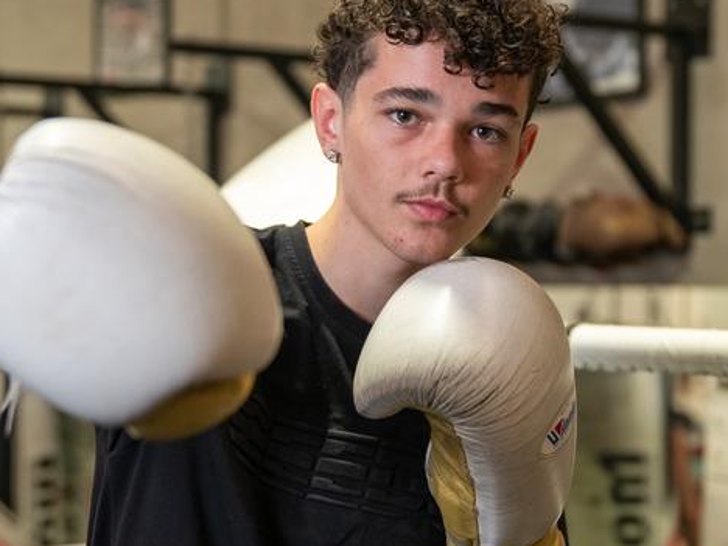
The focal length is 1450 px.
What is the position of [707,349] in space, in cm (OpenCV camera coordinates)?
(28, 6, 117)

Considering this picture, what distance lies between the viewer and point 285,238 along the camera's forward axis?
1.04 m

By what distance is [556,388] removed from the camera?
2.94 feet

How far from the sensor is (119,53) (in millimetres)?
4427

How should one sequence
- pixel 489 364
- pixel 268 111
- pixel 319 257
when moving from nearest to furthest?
pixel 489 364 < pixel 319 257 < pixel 268 111

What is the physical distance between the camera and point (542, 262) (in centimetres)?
293

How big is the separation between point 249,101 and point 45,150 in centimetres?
318

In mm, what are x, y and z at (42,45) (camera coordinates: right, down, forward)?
(-1067, -754, 4829)

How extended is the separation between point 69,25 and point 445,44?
12.9 feet

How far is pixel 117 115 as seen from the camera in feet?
14.5

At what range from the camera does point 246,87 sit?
393cm

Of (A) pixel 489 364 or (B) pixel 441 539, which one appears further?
(B) pixel 441 539

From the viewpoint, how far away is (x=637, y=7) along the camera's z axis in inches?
114

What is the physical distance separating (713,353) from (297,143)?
431 mm

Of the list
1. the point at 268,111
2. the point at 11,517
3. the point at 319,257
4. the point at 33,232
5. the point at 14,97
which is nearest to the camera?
the point at 33,232

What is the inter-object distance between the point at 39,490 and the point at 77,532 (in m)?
0.11

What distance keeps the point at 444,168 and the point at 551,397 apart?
0.54ft

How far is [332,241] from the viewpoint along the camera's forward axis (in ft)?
3.32

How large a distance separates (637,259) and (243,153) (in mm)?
1477

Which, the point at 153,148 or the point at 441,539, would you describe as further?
the point at 441,539

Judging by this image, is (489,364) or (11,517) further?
(11,517)

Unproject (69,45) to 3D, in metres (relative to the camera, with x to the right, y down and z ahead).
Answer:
(-0.95, -0.74, 4.71)

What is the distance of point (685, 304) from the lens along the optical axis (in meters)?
2.36
